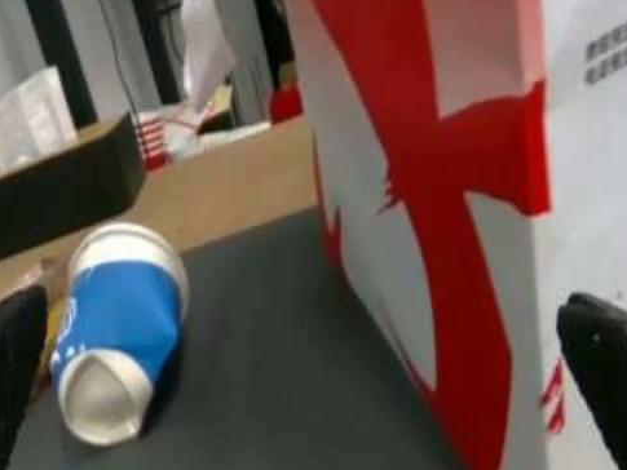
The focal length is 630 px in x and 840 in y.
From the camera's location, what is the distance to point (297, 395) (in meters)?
0.401

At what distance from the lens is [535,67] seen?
0.173 m

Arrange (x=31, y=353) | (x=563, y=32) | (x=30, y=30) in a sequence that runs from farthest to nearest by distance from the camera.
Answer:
(x=30, y=30), (x=563, y=32), (x=31, y=353)

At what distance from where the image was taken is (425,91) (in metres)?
0.221

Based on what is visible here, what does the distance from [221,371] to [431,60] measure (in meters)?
0.280

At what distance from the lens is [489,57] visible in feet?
0.598

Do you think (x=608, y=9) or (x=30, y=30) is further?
(x=30, y=30)

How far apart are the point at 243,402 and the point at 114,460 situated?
0.091 metres

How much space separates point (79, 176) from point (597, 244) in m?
0.667

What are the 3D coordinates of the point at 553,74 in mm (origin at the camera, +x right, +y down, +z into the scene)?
(63, -32, 176)

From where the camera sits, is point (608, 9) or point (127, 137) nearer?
point (608, 9)

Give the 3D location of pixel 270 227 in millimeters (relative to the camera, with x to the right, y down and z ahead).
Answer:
(-42, -4, 602)

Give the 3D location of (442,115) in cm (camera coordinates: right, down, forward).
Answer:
(4.2, -2.9, 21.5)

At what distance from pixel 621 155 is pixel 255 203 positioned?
49.2cm

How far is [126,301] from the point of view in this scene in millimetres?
426

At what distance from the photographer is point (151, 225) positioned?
70.8cm

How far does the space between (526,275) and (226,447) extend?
237mm

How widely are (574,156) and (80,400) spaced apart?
32.1 cm

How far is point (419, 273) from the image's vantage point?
27.4 centimetres

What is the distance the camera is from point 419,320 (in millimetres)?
291

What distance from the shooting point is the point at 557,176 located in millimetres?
185

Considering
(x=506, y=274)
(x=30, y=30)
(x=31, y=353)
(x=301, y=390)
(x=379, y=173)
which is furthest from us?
(x=30, y=30)
